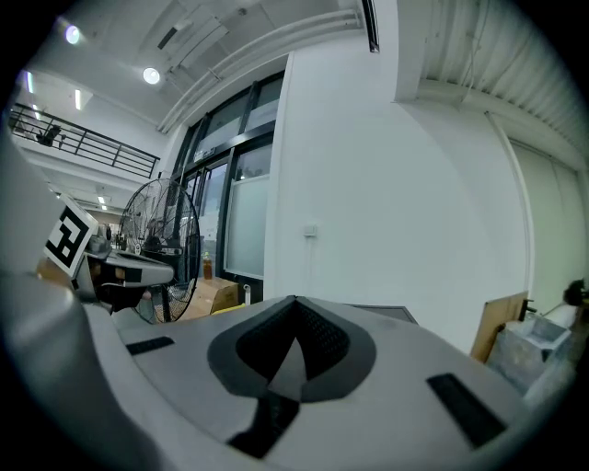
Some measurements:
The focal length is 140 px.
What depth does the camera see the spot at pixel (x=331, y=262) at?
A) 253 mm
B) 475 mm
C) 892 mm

C) 892 mm

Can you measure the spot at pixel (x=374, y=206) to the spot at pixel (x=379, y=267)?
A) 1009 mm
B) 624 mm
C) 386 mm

C) 386 mm

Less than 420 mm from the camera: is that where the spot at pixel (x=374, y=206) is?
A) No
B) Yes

A) No

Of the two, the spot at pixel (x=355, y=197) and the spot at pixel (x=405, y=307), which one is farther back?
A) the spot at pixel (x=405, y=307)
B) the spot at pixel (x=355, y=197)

B) the spot at pixel (x=355, y=197)

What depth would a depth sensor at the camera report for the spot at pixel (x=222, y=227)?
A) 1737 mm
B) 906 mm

A) 1737 mm

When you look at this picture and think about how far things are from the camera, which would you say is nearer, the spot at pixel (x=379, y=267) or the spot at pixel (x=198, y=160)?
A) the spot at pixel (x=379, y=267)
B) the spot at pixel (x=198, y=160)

A) the spot at pixel (x=379, y=267)

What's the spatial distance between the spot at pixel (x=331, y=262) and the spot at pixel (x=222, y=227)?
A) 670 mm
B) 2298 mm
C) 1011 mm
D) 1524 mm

D) 1524 mm

